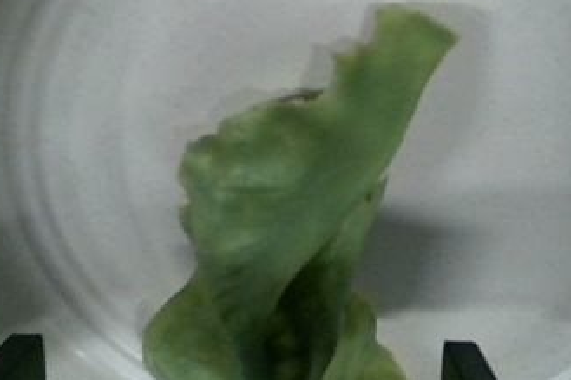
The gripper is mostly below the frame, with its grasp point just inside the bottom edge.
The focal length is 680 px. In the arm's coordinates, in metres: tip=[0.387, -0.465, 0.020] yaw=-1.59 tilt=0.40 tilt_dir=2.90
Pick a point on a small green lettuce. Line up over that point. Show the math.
Small green lettuce: at (264, 344)
Spot straight below the gripper: (244, 372)
Error right in the image: about 0.006 m
Error up in the image: about 0.017 m
Image right, in the arm's axes = (cos(yaw), sin(yaw)) = (cos(-1.59), sin(-1.59)) = (-0.019, -1.000)
Image up, in the arm's axes = (-sin(yaw), cos(yaw)) = (1.000, -0.019)
Move = error right * image right + error up * image up = 0.006 * (-0.019, -1.000) + 0.017 * (1.000, -0.019) = (0.017, -0.006) m
Target = tip + move = (0.387, -0.465) + (0.017, -0.006) = (0.404, -0.471) m
Length of the move = sqrt(0.017^2 + (-0.006)^2) = 0.018 m
Already lined up (within 0.02 m)? 0.018 < 0.02, so yes
